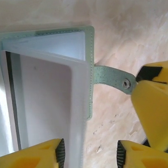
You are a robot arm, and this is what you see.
planar TCP move to the thin dark strip seen at <13, 103>:
6 cm to the left, 1 cm up
remaining TCP advance to the thin dark strip seen at <13, 103>:
3 cm
